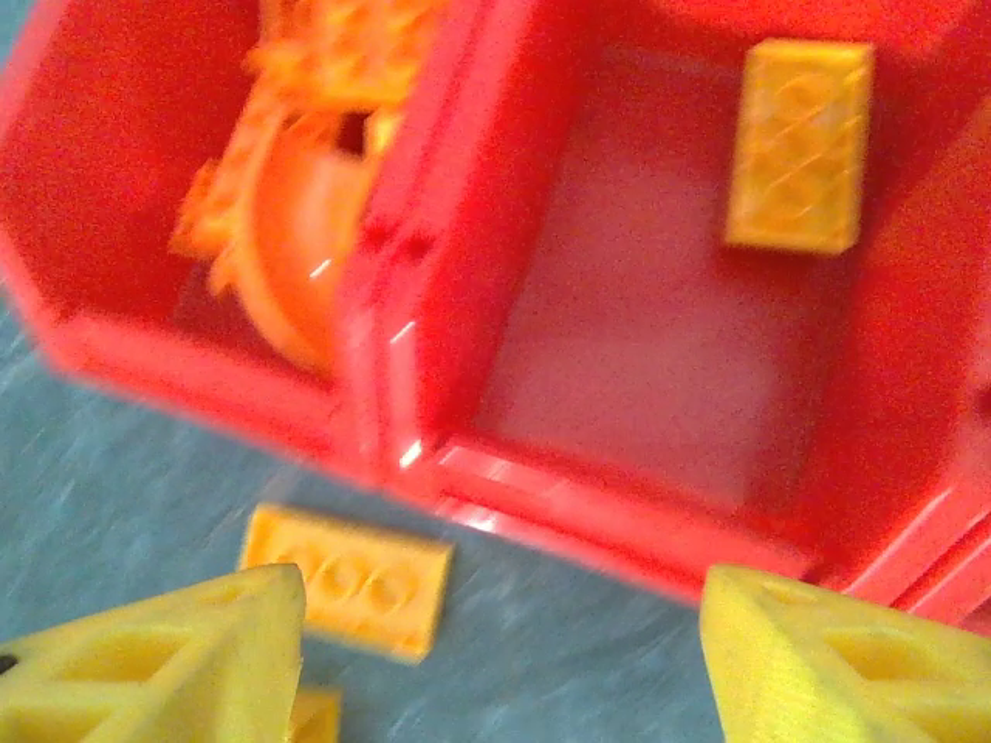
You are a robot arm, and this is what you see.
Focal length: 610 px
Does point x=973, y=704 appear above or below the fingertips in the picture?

below

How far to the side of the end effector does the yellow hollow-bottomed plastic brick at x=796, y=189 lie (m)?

0.083 metres right

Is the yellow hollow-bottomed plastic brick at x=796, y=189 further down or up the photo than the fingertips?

up

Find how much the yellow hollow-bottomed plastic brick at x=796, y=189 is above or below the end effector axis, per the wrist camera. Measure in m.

0.043 metres up

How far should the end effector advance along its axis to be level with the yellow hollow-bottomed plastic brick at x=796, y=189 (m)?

0.107 metres

